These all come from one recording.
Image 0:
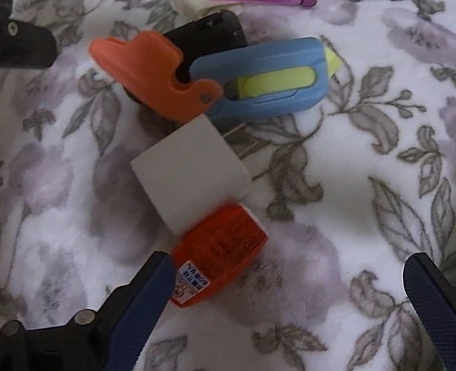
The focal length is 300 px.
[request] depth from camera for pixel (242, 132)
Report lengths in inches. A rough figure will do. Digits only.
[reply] 6
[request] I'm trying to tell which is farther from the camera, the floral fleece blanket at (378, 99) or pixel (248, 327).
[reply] floral fleece blanket at (378, 99)
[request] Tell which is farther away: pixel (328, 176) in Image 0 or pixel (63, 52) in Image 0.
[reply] pixel (63, 52) in Image 0
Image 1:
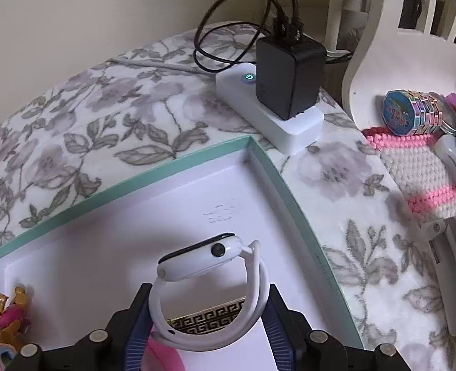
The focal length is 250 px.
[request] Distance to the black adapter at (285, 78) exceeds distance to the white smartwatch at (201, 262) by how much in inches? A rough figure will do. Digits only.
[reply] 3
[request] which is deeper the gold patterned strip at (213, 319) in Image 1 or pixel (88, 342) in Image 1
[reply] gold patterned strip at (213, 319) in Image 1
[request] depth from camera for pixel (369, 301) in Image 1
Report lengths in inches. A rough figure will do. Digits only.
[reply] 6
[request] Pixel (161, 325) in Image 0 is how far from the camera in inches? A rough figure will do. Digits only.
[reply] 5
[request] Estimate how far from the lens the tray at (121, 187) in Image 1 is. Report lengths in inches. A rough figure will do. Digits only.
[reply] 7
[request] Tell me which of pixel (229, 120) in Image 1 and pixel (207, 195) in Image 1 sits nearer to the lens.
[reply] pixel (207, 195) in Image 1
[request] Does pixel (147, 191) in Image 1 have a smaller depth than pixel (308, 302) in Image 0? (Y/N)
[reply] N
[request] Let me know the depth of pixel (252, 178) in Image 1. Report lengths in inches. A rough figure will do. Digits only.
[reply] 8
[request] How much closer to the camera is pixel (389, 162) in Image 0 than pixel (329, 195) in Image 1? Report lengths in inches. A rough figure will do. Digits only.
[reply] 2
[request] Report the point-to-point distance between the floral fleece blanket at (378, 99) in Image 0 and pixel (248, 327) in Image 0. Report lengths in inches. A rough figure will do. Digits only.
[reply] 6
